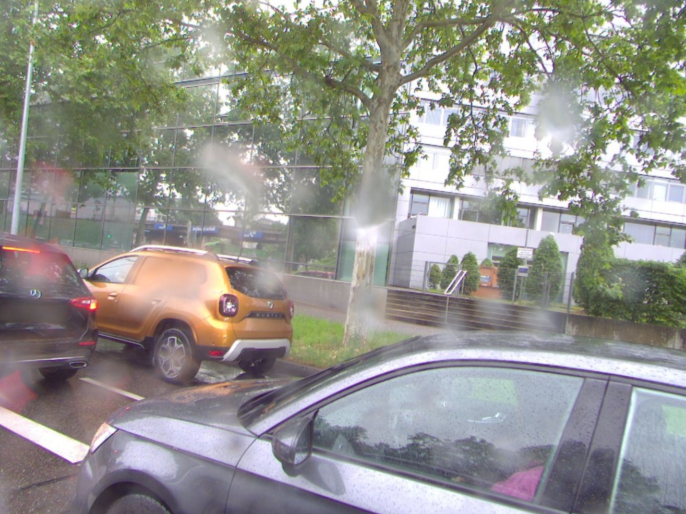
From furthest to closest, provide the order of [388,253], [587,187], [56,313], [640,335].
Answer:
[388,253] → [640,335] → [587,187] → [56,313]

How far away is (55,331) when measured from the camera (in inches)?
194

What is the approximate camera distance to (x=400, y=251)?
140 ft

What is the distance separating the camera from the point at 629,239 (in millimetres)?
9182

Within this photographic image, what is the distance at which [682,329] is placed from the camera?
48.6 ft

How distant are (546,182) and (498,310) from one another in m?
10.4

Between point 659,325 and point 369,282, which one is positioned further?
point 659,325

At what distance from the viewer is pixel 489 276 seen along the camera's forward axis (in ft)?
107

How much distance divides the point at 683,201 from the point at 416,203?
23.7 meters

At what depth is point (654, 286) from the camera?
15.3 m

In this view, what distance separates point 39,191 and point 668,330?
46960 millimetres

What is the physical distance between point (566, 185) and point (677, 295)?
8.85 m

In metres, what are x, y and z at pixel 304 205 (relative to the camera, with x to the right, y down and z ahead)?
(-2.17, -2.80, 29.26)

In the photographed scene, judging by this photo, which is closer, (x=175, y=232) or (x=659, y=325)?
(x=659, y=325)

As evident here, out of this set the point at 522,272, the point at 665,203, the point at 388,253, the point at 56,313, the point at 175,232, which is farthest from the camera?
the point at 665,203

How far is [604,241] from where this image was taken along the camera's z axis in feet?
29.9

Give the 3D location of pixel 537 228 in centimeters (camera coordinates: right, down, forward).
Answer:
(1696, -237, 4564)

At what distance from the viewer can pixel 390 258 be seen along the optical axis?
19.5 meters

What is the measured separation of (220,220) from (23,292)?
19537mm

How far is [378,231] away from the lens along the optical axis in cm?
1003

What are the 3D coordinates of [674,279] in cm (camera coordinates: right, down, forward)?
(958, 63, 1512)

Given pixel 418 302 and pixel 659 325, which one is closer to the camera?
pixel 659 325

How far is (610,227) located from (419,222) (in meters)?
28.8
